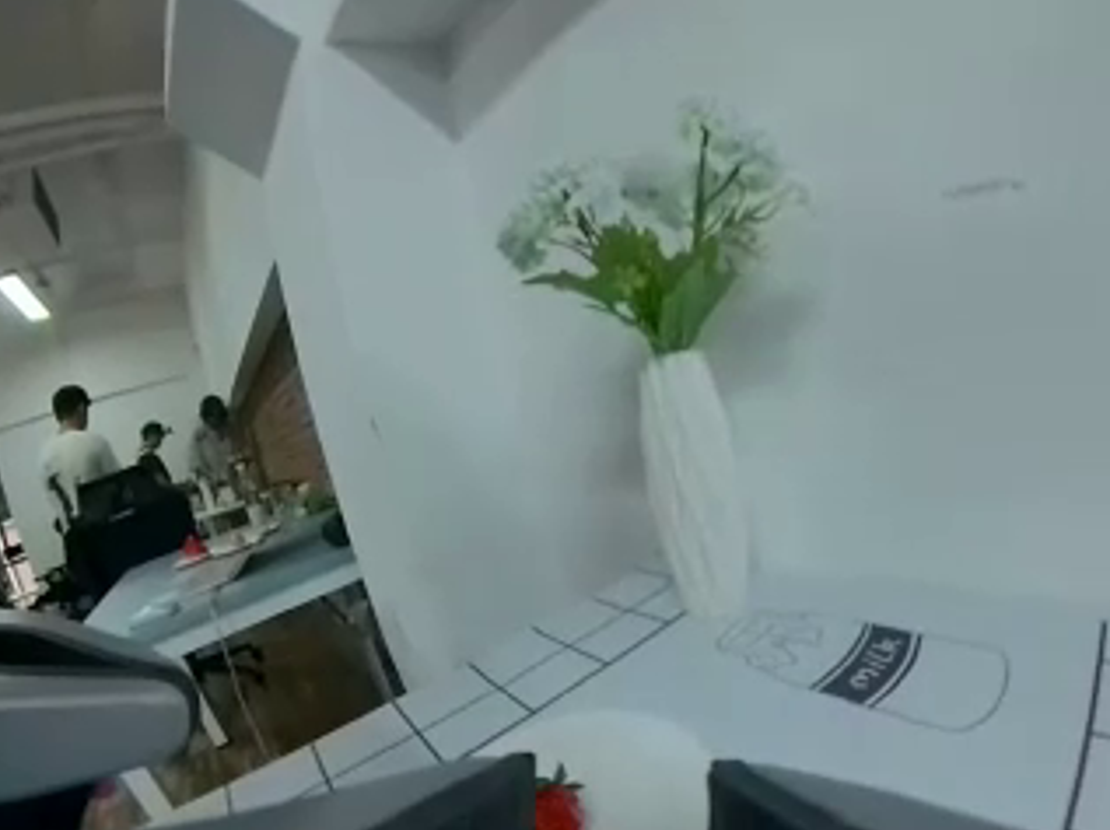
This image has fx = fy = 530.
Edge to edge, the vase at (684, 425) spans 7 centimeters.
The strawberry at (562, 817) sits 22 centimeters from the camera.
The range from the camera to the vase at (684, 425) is 37 centimeters.
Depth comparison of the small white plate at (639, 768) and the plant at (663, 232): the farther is the plant.
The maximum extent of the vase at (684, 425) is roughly 20 centimeters.
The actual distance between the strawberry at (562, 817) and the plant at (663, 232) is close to 35 centimeters.
